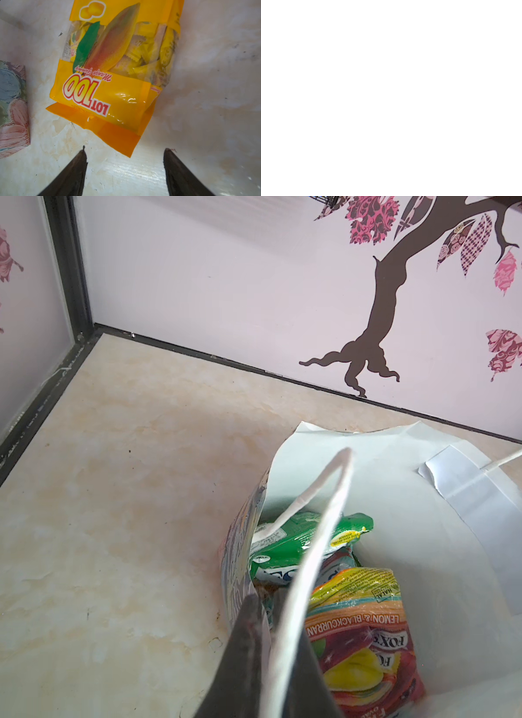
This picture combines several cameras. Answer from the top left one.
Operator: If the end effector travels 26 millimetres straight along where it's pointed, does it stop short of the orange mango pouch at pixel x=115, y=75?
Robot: yes
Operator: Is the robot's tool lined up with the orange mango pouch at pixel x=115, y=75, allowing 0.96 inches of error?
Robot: no
